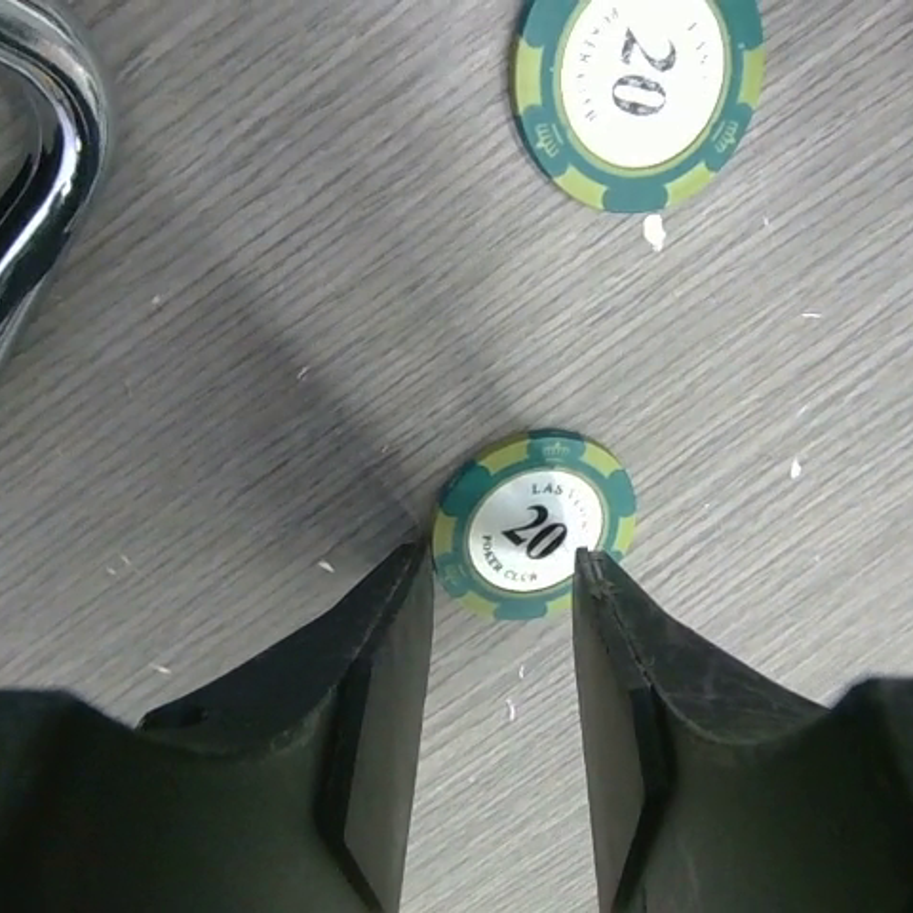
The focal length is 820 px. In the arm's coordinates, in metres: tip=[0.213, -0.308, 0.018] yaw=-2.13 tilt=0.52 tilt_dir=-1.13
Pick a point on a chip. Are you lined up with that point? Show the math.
Chip: at (537, 503)
Where the gripper would land: (487, 547)
Error right in the image ≈ 0.010 m
Error up in the image ≈ 0.009 m
Image right, in the arm's axes = (cos(yaw), sin(yaw)) = (cos(-2.13), sin(-2.13)) = (-0.531, -0.848)
Image up, in the arm's axes = (-sin(yaw), cos(yaw)) = (0.848, -0.531)
Move = error right * image right + error up * image up = 0.010 * (-0.531, -0.848) + 0.009 * (0.848, -0.531) = (0.002, -0.013) m
Target = tip + move = (0.213, -0.308) + (0.002, -0.013) = (0.215, -0.321) m
Length of the move = sqrt(0.002^2 + (-0.013)^2) = 0.013 m
Lined up (within 0.02 m)? 0.013 < 0.02, so yes
